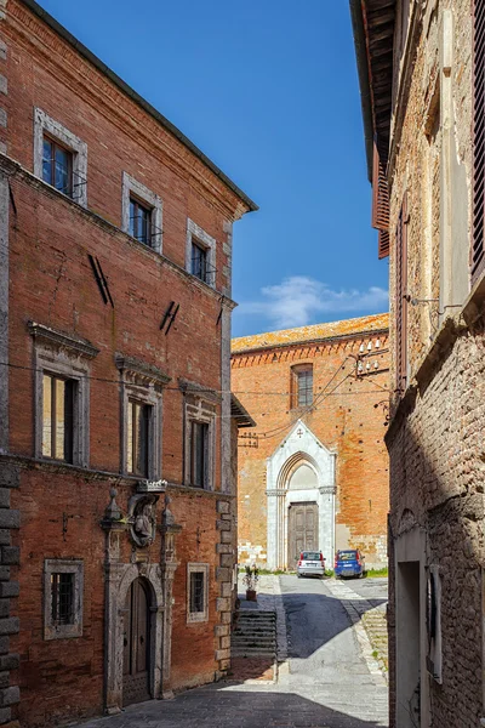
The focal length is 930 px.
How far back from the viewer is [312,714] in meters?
16.4

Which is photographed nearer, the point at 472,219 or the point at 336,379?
the point at 472,219

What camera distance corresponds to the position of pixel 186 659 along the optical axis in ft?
62.7

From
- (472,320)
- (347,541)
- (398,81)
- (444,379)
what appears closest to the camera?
(472,320)

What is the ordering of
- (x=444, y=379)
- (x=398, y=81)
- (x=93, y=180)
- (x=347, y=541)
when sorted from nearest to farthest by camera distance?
(x=444, y=379), (x=398, y=81), (x=93, y=180), (x=347, y=541)

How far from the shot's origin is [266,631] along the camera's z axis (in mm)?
24625

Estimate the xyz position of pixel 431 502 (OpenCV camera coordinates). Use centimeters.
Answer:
(149, 110, 734)

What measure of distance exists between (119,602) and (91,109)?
8920 mm

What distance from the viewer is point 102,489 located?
1652cm

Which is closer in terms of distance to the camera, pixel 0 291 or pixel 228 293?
pixel 0 291

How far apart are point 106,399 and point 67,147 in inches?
178

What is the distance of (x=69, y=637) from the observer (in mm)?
15219

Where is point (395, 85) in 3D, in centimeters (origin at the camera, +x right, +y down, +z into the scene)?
(202, -366, 1223)

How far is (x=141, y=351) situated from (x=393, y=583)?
830cm

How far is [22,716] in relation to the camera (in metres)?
13.9

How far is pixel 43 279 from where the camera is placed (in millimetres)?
15195

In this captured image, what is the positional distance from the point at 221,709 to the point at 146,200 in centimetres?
988

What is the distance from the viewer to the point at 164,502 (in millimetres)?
18781

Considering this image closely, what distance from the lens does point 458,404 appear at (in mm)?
5906

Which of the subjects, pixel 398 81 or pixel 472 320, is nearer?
pixel 472 320

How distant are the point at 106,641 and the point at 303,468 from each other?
2541 cm

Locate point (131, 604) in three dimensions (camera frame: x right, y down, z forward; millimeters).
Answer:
(-2096, 4548, 17562)

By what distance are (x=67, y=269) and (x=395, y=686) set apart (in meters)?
8.73
